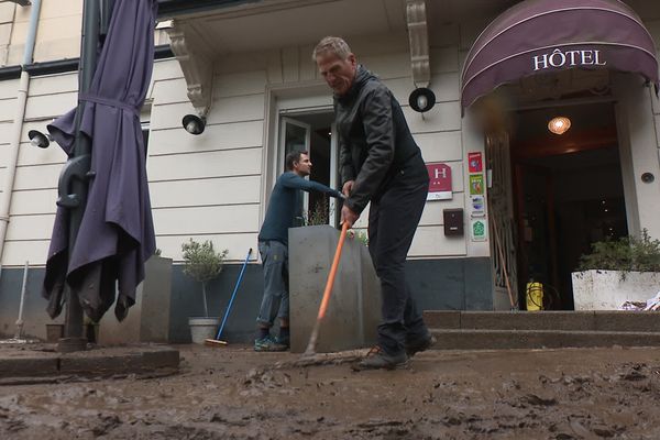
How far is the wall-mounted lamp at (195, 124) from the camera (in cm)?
730.1
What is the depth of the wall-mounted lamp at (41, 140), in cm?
802.3
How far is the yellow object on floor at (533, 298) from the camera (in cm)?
714.1
